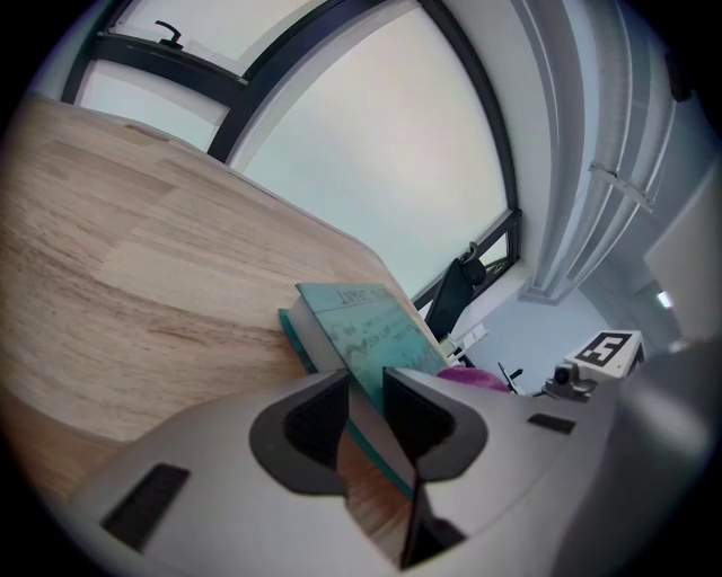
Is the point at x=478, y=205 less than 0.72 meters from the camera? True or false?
False.
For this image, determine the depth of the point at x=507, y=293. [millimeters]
Around 1605 millimeters.
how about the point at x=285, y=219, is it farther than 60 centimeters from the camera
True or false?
False.
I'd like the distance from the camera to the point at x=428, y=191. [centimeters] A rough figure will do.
That's 83 centimeters.
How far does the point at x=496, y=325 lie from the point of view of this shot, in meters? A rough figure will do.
The camera is 1.57 meters from the point at x=496, y=325.
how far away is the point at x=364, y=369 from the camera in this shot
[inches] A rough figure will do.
Roughly 4 inches.
